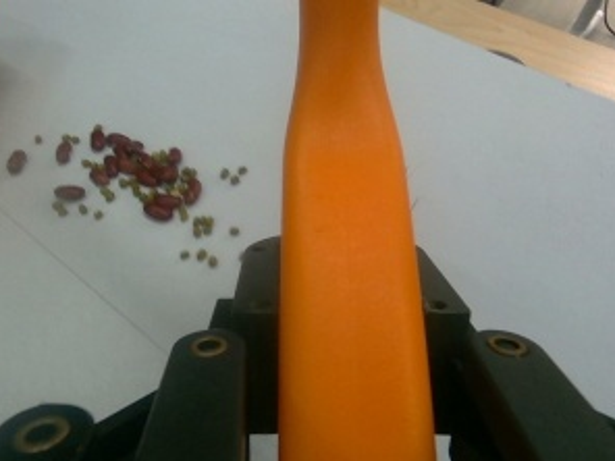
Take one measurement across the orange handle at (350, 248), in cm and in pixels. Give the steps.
True span ≈ 2.3 cm
Edge pixels: (281, 251), (412, 247)
Span in pixels = √((412 − 281)² + (251 − 247)²) = 131 px
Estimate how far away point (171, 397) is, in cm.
6.1
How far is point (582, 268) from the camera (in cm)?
22.4
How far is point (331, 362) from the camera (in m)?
0.069
